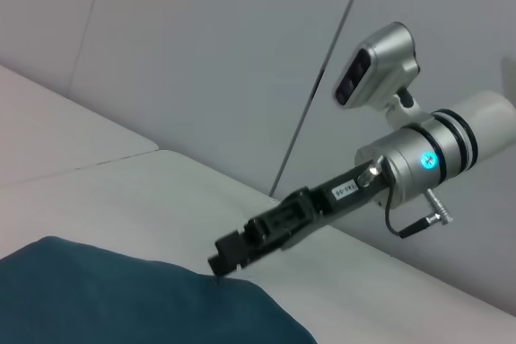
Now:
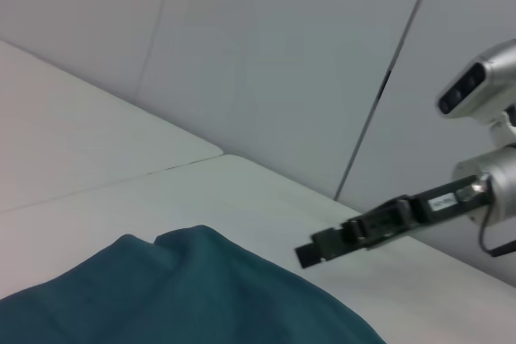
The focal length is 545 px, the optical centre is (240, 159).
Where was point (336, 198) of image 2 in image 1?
[271, 194]
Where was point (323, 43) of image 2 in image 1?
[259, 38]
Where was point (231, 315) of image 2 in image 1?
[152, 316]
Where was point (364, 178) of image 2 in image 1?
[299, 174]
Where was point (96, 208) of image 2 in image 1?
[13, 206]
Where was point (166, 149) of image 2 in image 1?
[97, 144]
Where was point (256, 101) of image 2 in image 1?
[192, 96]
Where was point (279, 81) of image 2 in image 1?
[215, 75]
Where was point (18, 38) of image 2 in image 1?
out of view
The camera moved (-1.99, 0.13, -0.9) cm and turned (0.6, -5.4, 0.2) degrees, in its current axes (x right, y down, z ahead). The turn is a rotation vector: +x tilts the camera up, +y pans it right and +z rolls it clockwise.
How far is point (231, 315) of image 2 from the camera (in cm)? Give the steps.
Match in image 1: (152, 316)
Lens distortion: small
Without the rotation = (152, 316) rotated by (-0.6, 5.4, -0.2) degrees = (204, 321)
Shift in x = 204 - 231 = -27 px
Pixels from centre = 204 - 240 = -36 px
Depth = (focal length * move right - pixels from centre * move ahead) / shift = (545 * (-1.99) - (-36) * (-0.9)) / (-27) = (-1084.55 - 32.4) / (-27) = -1116.95 / (-27) = 41.4 cm
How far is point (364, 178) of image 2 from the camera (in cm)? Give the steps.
Match in image 1: (299, 174)
Lens distortion: small
Without the rotation = (299, 174) rotated by (-0.6, 5.4, -0.2) degrees = (352, 180)
Shift in x = 352 - 364 = -12 px
Pixels from centre = 352 - 240 = 112 px
Depth = (focal length * move right - pixels from centre * move ahead) / shift = (545 * (-1.99) - 112 * (-0.9)) / (-12) = (-1084.55 - (-100.8)) / (-12) = -983.75 / (-12) = 82.0 cm
